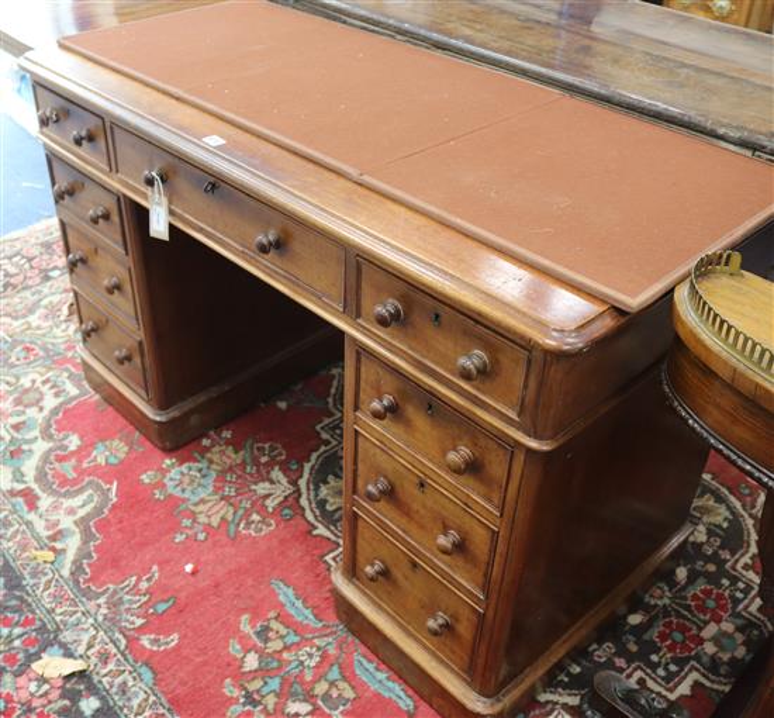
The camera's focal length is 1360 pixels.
[request] Estimate the distance from the camera to the small drawer seen at (x=238, y=217).
[reply] Close to 7.1 ft.
[request] how far apart the paper price tag seen at (x=158, y=210) and pixel (x=210, y=44)
[reply] Estimated: 1.3 ft.
[request] Estimate the camera's range to the paper price tag.
[reply] I'd say 7.6 ft.
[request] How much distance separates the camera from pixel (x=210, y=44)?
[reply] Approximately 8.3 ft.
[request] What depth would a depth sensor at the camera report for pixel (x=332, y=448)?
[reply] Estimated at 9.5 ft.
